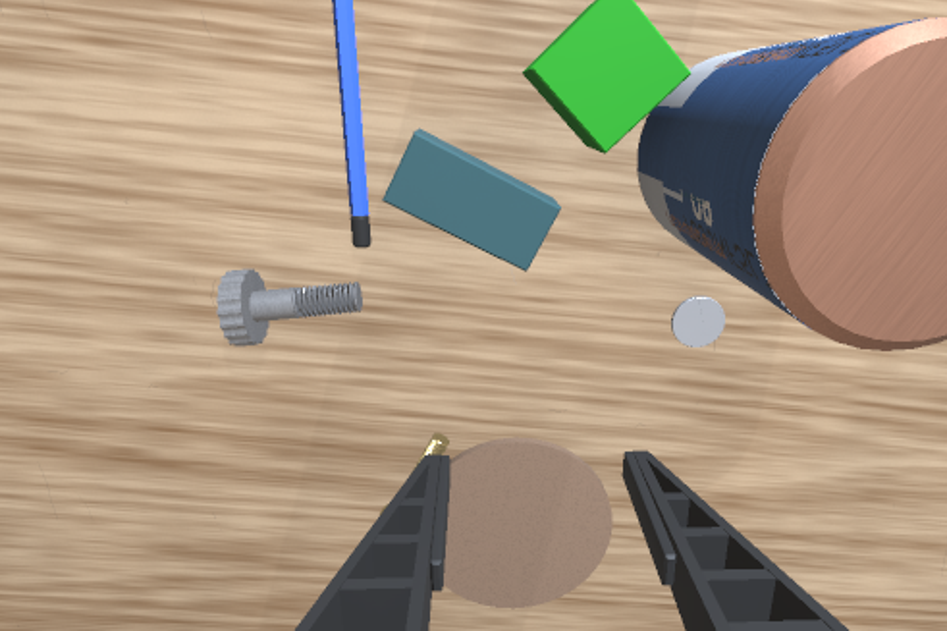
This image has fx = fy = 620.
What is the lateral distance, with direction, from the gripper tips to the coin at (699, 321) in millimetres? Number only. Count right as positive. 80
Q: in the tool frame, how should the end effector translate to align with the pencil at (350, 87) in millimetres? Number only. Count right and up as positive. -56, 65
Tell me the up/down offset of the coaster at (523, 523) relative to the end effector's line of sight in the wrist image. In millimetres, please. Number only. Count up as positive. -122
How much left-right adjustment before the fingers are lined up with the bolt at (259, 305) in millimetres? Number only. Positive means right. -91
How far must the jaws travel forward to reach the level of the coin at (699, 321) in millimetres? Number only. 138
